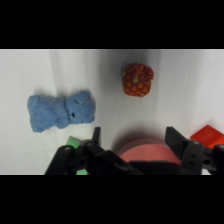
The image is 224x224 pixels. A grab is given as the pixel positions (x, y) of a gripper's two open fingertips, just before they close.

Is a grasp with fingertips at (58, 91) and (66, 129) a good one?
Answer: Yes

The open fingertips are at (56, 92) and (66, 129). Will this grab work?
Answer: Yes

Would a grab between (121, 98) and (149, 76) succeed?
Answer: No

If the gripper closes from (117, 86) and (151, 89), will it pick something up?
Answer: Yes

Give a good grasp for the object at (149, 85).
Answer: [[116, 75], [154, 85]]

